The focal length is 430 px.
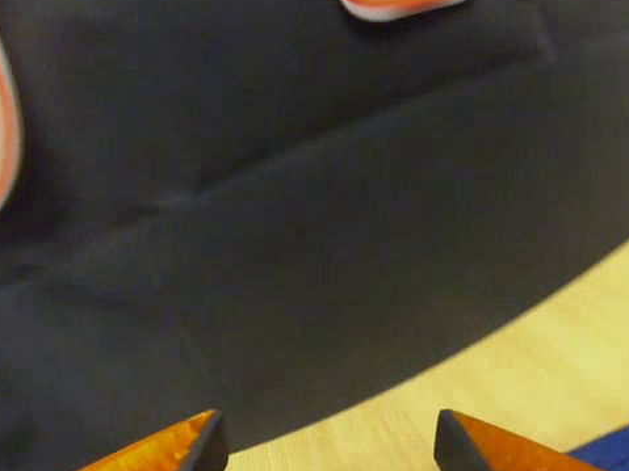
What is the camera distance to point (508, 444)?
0.111 metres

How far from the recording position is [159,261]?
0.735 feet

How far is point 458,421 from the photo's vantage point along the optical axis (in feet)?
0.434

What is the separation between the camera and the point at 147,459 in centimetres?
10.4

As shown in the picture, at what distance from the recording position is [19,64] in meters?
0.163

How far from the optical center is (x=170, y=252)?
8.78 inches
